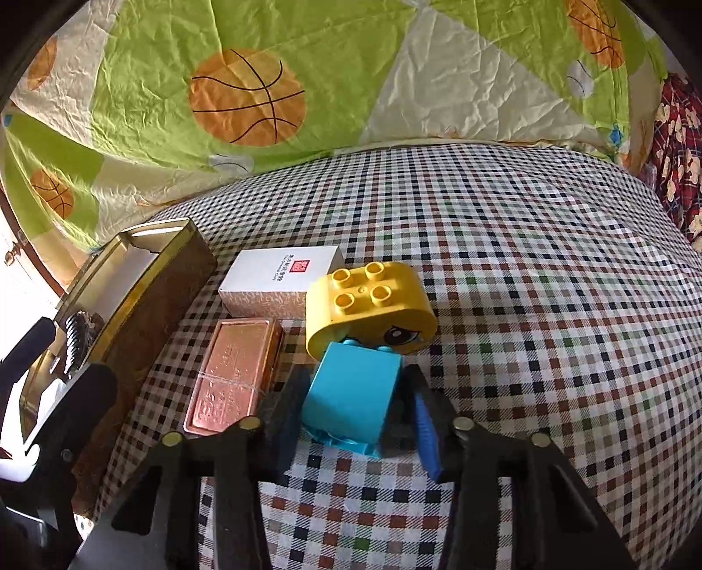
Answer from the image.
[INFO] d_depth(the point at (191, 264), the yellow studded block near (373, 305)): 8.1 centimetres
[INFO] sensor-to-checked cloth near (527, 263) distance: 15.8 centimetres
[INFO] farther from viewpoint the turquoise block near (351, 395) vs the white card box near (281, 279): The white card box
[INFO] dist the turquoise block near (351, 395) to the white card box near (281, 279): 8.4 centimetres
